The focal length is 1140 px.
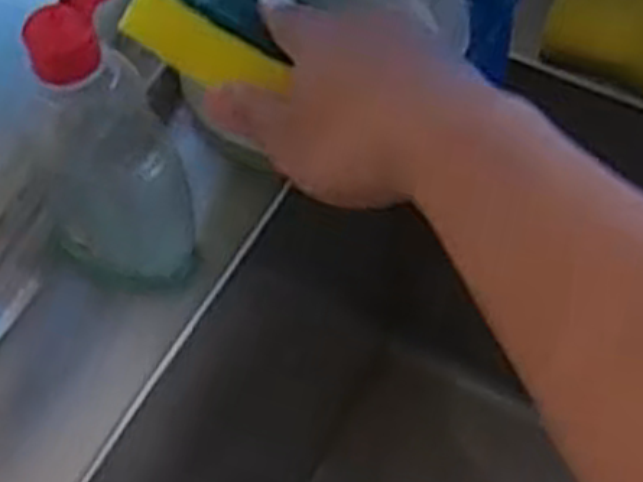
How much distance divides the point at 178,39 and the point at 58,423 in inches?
7.05

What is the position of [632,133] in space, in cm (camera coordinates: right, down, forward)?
(24.2, -8.4, 89.4)

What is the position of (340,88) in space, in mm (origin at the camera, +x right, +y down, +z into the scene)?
(7, -54, 407)

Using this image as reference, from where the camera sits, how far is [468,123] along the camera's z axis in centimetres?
35.9

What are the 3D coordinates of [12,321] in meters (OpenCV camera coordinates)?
(-0.145, 0.038, 0.536)

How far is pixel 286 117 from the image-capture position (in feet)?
1.416

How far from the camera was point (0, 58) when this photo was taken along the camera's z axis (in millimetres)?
510

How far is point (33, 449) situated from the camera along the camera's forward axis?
503mm

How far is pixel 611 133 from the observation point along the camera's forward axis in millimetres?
891

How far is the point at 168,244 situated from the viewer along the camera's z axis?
0.537 metres

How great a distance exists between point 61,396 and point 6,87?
5.61 inches

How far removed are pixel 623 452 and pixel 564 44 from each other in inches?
13.61

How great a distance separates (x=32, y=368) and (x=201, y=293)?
8.5cm

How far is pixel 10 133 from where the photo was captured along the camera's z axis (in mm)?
532

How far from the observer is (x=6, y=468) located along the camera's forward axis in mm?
497

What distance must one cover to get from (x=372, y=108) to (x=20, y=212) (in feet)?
0.757

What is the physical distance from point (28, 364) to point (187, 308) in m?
0.078

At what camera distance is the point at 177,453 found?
22.61 inches
